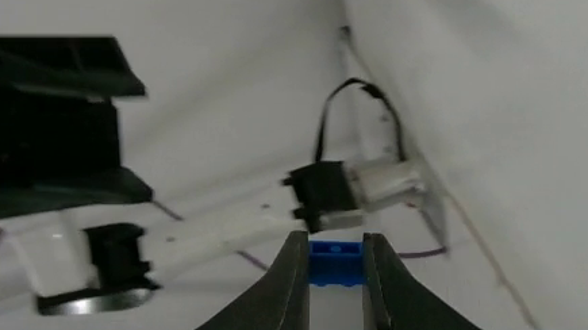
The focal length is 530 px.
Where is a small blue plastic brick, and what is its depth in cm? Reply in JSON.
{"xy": [334, 260], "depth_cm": 13.3}
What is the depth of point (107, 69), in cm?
29.0
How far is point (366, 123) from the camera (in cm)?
92.1
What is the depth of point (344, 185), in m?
0.656
